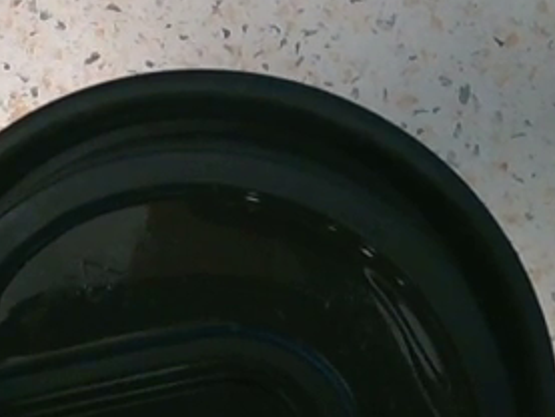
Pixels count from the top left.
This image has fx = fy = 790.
(1) camera to the black lid located at x=213, y=337 distance pls
Use centimeters. A rough figure will do.
Solution: 8 centimetres
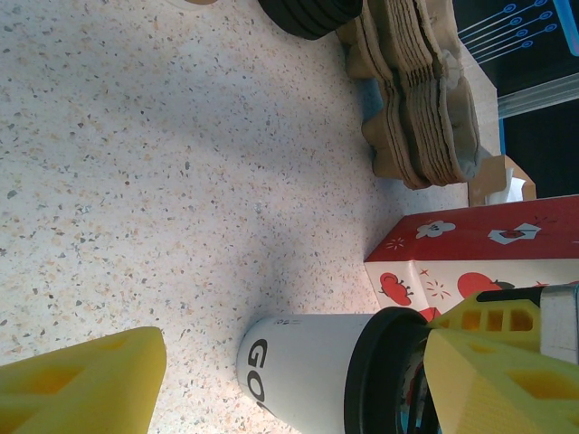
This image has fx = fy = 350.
(2) camera to the cup located at x=308, y=366 distance pls
Use centimeters. A rough figure will do.
Solution: 19 centimetres
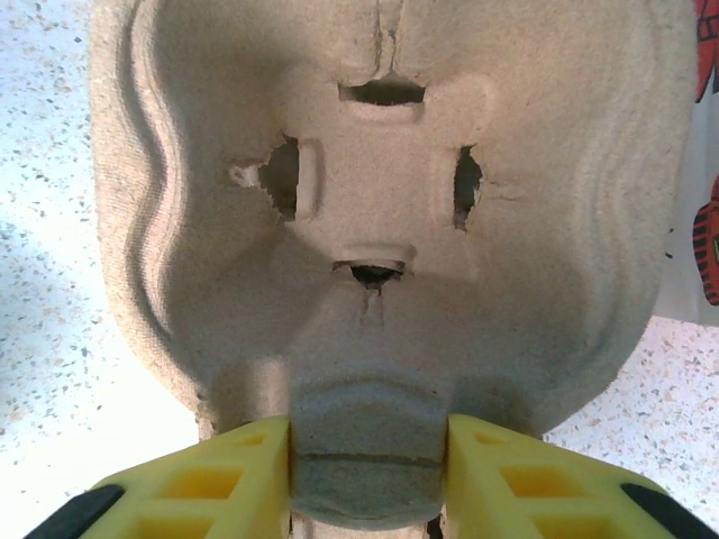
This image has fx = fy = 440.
(3) camera to the brown pulp cup carrier located at x=382, y=191 distance pls
Use centimeters. A rough figure will do.
Solution: 12 centimetres
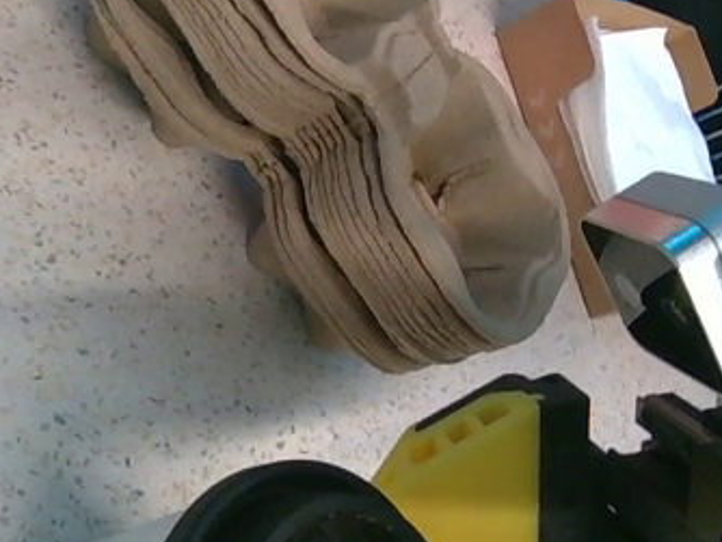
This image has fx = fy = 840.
(4) camera to the carriers located at x=321, y=102 distance pls
Use centimeters. A rough figure will do.
Solution: 29 centimetres
